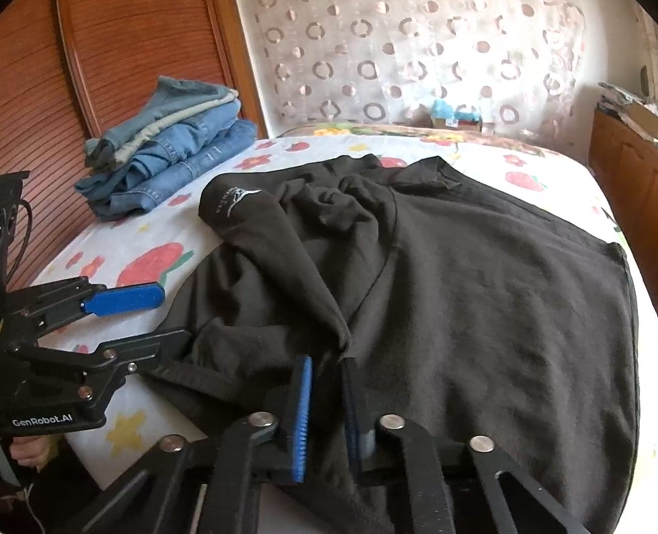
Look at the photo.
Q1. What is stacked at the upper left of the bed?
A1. Folded denim clothes

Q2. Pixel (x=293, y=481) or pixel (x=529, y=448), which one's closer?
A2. Pixel (x=293, y=481)

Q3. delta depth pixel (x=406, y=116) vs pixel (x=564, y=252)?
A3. About 163.5 cm

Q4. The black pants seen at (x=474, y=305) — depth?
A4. About 14.1 cm

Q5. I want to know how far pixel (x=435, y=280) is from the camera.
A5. About 15.6 cm

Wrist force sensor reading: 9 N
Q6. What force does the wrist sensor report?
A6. 9 N

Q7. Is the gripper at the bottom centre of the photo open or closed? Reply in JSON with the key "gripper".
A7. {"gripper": "open"}

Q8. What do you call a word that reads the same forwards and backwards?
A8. A palindrome

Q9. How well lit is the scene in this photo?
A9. The scene is well lit, with bright light around the curtain at the back.

